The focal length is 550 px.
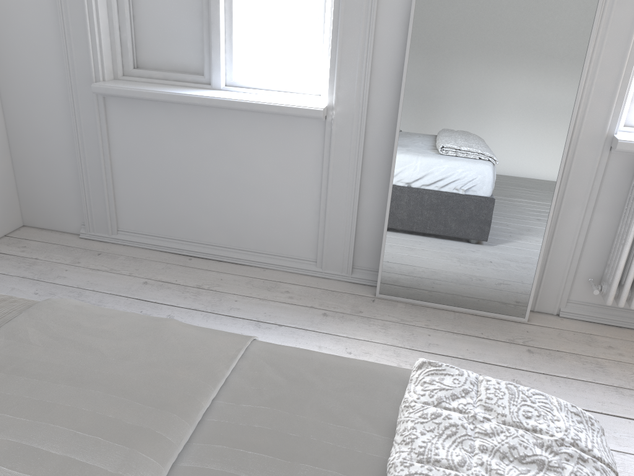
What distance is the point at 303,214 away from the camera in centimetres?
259

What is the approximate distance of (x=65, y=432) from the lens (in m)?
0.89

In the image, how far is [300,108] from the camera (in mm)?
2301

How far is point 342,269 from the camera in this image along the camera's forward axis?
264cm

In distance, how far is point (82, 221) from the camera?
291 centimetres

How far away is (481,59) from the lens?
2.10 metres

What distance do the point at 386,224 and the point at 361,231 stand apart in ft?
0.62

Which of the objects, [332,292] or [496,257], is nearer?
[496,257]

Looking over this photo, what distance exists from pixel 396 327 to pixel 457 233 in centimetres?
48

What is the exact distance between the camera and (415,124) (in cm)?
223

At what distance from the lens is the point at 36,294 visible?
2379 mm

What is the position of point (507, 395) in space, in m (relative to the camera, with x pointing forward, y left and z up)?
(1.05, -0.36, -0.30)

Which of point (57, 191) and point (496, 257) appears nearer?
point (496, 257)

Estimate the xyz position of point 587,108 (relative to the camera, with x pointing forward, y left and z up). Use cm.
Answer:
(211, -104, 49)

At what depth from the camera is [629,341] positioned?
7.56ft

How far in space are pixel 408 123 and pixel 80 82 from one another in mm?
1541

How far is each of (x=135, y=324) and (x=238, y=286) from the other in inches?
50.1

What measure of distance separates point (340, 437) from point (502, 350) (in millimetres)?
1400

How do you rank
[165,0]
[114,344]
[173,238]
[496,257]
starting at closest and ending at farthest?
1. [114,344]
2. [496,257]
3. [165,0]
4. [173,238]

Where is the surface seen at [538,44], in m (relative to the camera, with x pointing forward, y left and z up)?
(2.04, -0.82, 0.71)

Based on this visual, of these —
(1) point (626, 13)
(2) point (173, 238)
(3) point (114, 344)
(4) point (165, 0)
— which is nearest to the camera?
(3) point (114, 344)

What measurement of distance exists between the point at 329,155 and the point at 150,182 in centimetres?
93

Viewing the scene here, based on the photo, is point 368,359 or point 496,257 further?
point 496,257
